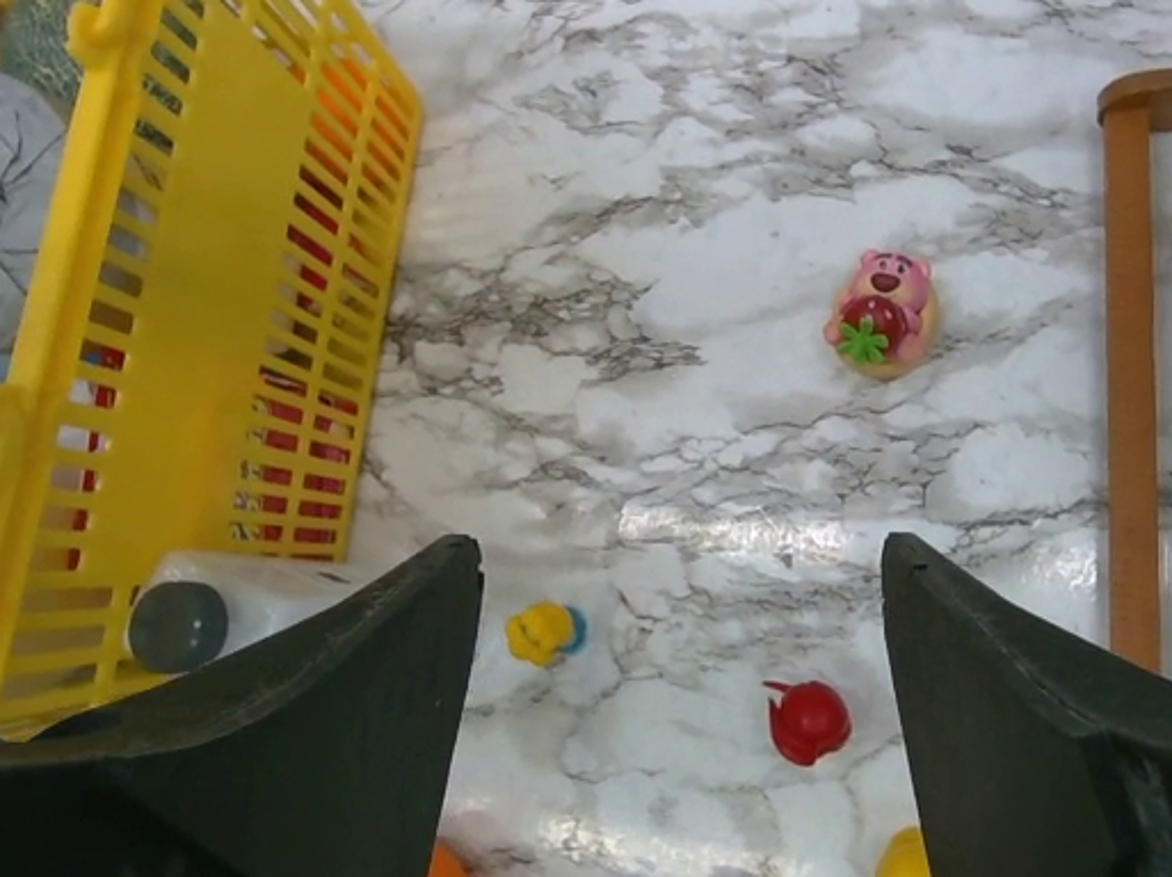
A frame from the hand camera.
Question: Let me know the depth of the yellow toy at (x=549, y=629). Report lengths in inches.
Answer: 17.3 inches

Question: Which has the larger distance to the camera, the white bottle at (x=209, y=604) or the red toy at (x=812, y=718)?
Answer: The red toy

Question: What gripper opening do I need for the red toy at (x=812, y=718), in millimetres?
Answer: 36 millimetres

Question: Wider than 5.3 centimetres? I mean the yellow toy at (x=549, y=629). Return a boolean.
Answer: False

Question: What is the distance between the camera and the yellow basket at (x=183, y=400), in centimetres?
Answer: 38.8 centimetres

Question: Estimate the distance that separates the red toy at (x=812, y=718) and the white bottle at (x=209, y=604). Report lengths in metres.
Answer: 0.253 metres

